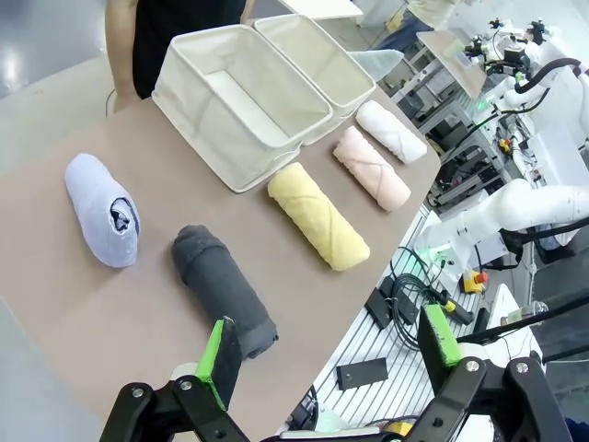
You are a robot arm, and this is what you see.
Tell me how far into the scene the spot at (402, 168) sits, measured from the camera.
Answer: about 93 centimetres
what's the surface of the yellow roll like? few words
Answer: Soft, textured towel-like fabric
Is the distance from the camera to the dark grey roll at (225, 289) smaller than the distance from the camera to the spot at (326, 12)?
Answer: yes
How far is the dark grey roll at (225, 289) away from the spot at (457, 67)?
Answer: about 250 centimetres
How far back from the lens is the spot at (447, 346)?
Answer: about 10 centimetres
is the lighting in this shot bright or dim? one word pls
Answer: Bright
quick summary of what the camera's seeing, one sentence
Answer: A gripper's view of a tan table with several rolled cloths in different colours and off-white bins, with robot arms and workshop gear in the background.
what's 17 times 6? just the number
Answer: 102
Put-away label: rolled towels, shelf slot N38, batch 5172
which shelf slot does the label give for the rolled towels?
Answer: The label gives shelf slot N38.
